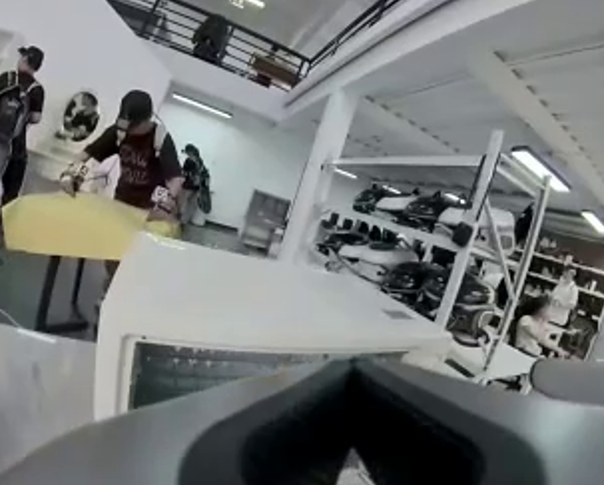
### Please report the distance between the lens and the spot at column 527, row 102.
2.01 metres.

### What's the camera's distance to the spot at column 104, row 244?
1.35 metres.

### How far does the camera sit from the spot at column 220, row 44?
4.54 metres.

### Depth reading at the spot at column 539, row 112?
2.09 metres.

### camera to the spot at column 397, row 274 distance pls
1.79 metres.

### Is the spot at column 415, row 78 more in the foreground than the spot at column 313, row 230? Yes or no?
Yes.

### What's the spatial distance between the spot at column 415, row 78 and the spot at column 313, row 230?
1.85 metres.

